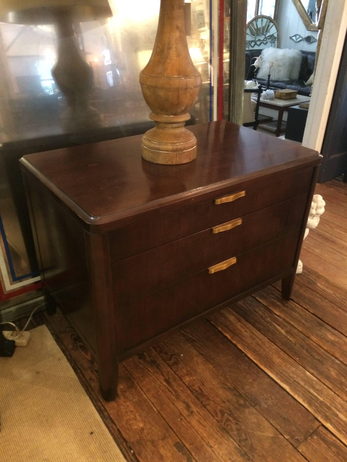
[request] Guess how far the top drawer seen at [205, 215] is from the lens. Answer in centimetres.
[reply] Around 164.3 centimetres
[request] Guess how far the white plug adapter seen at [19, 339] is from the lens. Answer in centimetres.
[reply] Around 197.4 centimetres
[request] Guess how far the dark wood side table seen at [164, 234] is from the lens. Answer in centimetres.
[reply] Around 158.4 centimetres
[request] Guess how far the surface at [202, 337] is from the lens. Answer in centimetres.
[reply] Around 202.7 centimetres
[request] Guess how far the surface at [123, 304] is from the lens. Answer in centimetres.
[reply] Around 161.7 centimetres
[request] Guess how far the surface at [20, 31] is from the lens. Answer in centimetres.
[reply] Around 174.7 centimetres
